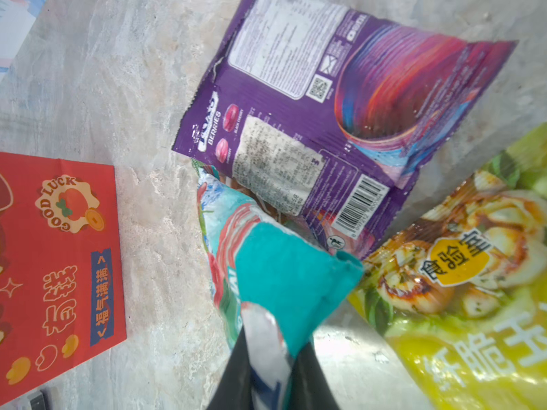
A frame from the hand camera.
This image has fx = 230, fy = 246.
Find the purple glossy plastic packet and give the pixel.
(318, 106)
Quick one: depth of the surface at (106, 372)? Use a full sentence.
The depth of the surface at (106, 372) is 32.2 cm.
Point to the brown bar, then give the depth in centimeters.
No brown bar in view, so I can't say.
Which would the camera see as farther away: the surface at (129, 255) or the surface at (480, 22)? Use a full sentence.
Out of the surface at (129, 255) and the surface at (480, 22), the one further from the camera is the surface at (129, 255).
